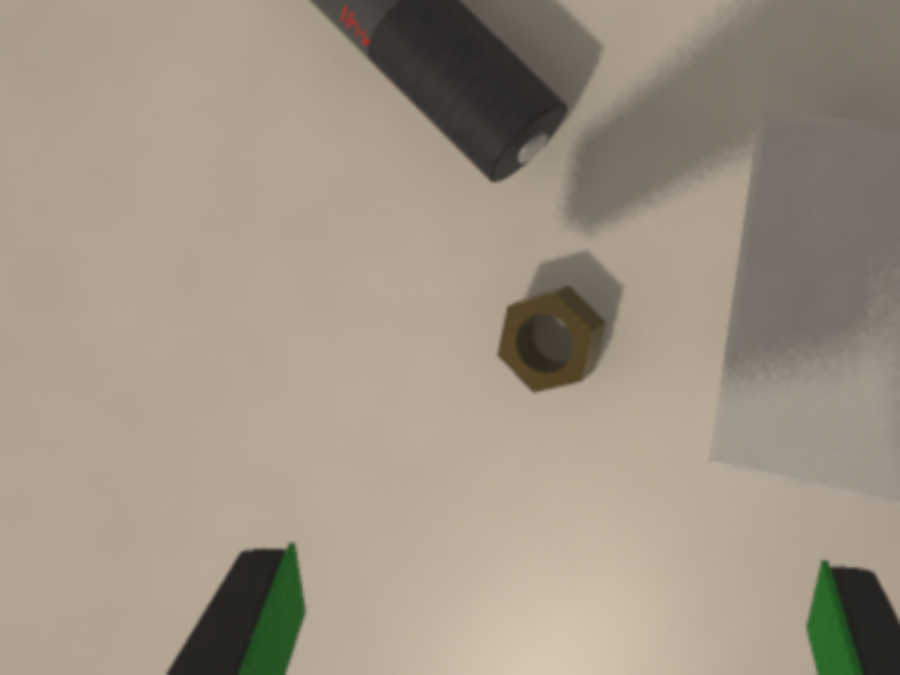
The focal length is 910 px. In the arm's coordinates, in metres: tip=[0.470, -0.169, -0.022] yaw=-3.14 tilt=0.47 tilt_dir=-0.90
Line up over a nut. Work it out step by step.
Nut: at (528, 352)
Where the gripper would land: (647, 456)
Gap right in the image ≈ -0.022 m
Gap up in the image ≈ 0.018 m
Image right, in the arm's axes = (cos(yaw), sin(yaw)) = (cos(-3.14), sin(-3.14)) = (-1.000, -0.002)
Image up, in the arm's axes = (-sin(yaw), cos(yaw)) = (0.002, -1.000)
Move = gap right × image right + gap up × image up = -0.022 × (-1.000, -0.002) + 0.018 × (0.002, -1.000) = (0.022, -0.018) m
New position = tip + move = (0.470, -0.169) + (0.022, -0.018) = (0.492, -0.187) m
Length of the move = √(0.022² + (-0.018)²) = 0.028 m
Already lined up (within 0.02 m)? 0.028 ≥ 0.02, so no
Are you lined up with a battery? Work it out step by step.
Battery: at (397, 15)
Where the gripper would land: (647, 456)
Gap right in the image ≈ -0.042 m
Gap up in the image ≈ 0.075 m
Image right, in the arm's axes = (cos(yaw), sin(yaw)) = (cos(-3.14), sin(-3.14)) = (-1.000, -0.002)
Image up, in the arm's axes = (-sin(yaw), cos(yaw)) = (0.002, -1.000)
Move = gap right × image right + gap up × image up = -0.042 × (-1.000, -0.002) + 0.075 × (0.002, -1.000) = (0.042, -0.075) m
New position = tip + move = (0.470, -0.169) + (0.042, -0.075) = (0.512, -0.244) m
Length of the move = √(0.042² + (-0.075)²) = 0.086 m
Lined up (within 0.02 m)? 0.086 ≥ 0.02, so no
